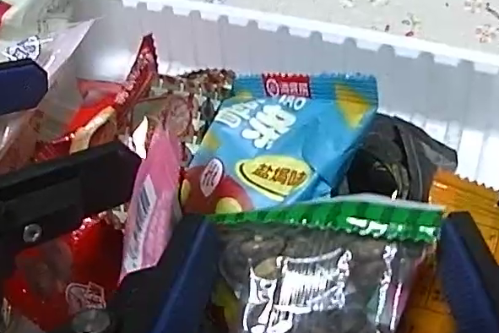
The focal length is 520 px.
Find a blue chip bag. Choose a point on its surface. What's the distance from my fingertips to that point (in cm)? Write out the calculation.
Where the fingertips would meet: at (328, 235), depth: about 12.9 cm
Blue chip bag: at (282, 137), depth: about 14.5 cm
Forward = object depth - fingertip depth = 14.5 - 12.9 = 1.6 cm
Right of the fingertips: about -1.3 cm
Down from the fingertips: about -2.4 cm
Total distance = sqrt(forward^2 + right^2 + down^2) = sqrt(1.6^2 + (-1.3)^2 + (-2.4)^2) = 3.2 cm
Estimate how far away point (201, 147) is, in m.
0.149
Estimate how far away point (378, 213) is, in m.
0.112
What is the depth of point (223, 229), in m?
0.112
